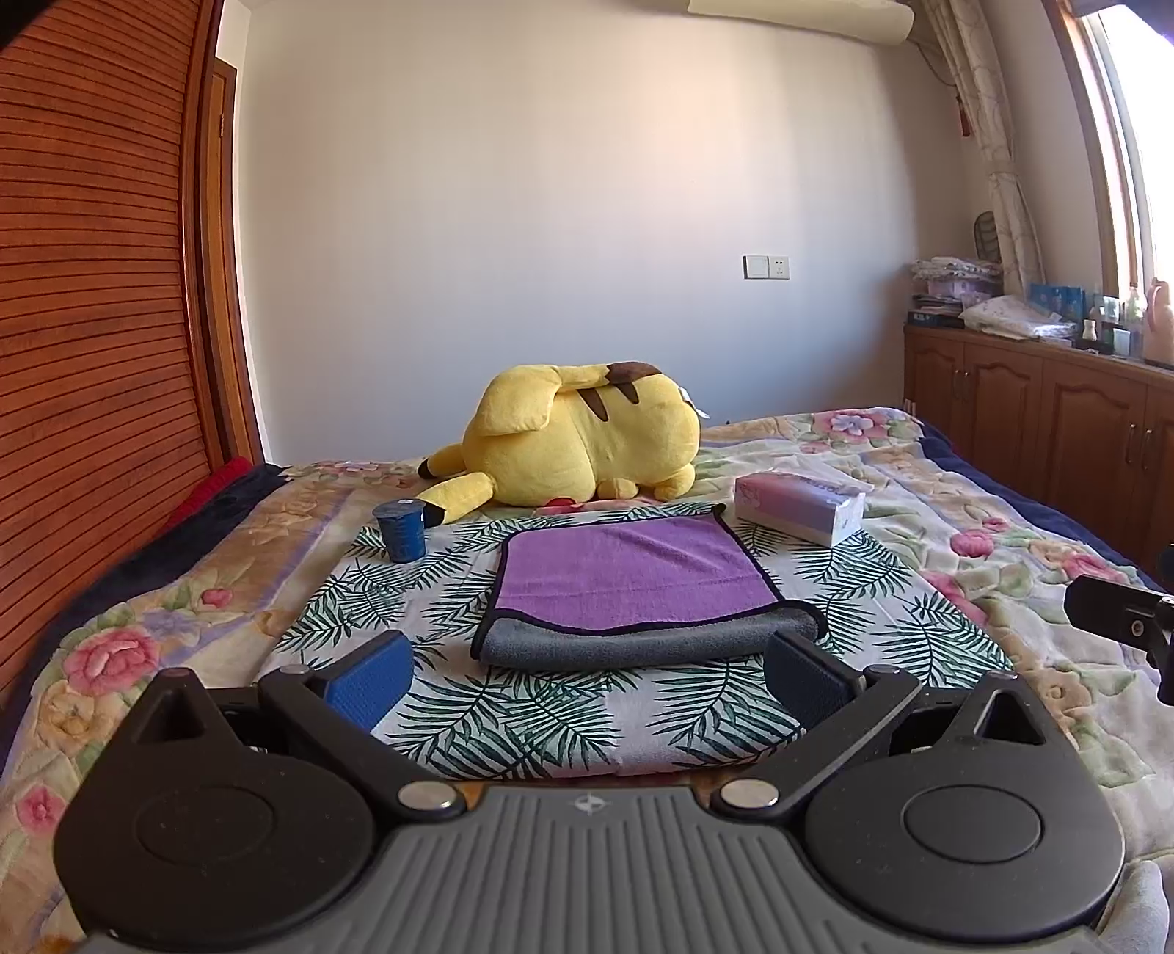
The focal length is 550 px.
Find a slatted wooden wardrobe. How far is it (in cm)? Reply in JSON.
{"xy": [128, 398], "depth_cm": 62.1}
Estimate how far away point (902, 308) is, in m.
1.765
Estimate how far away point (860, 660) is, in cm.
40.6
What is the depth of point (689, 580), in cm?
56.0
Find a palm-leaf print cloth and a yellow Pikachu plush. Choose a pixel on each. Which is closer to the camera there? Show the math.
Palm-leaf print cloth: pixel (470, 720), depth ≈ 38.0 cm
Yellow Pikachu plush: pixel (548, 432), depth ≈ 83.4 cm
Comparison: 38.0 < 83.4
Closer: palm-leaf print cloth
